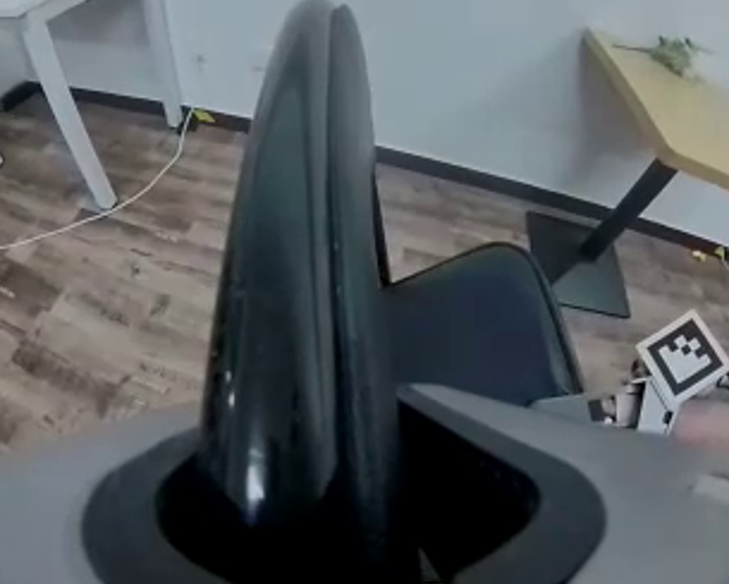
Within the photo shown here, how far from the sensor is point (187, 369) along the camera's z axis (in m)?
0.935

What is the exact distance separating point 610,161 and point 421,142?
2.449ft

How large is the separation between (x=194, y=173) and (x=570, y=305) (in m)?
1.464

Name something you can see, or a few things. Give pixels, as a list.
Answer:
- backrest (290,230)

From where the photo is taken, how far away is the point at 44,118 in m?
1.276

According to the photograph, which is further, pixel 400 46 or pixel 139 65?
pixel 139 65

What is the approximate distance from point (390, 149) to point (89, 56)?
144.6 centimetres

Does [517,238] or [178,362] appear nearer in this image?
[178,362]

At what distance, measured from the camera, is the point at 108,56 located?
112.2 centimetres

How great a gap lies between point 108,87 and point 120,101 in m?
0.092

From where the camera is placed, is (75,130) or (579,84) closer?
(75,130)

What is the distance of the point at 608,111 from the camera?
1019 mm

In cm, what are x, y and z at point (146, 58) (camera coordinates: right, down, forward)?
(-90.0, -92.6, 112.3)

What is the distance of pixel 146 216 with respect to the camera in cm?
113.0

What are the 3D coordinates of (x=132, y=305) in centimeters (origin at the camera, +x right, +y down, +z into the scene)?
(-69.6, 6.4, 98.4)

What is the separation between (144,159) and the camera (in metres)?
1.246

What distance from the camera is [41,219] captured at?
104.9 cm

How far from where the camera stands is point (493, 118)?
3.770 ft
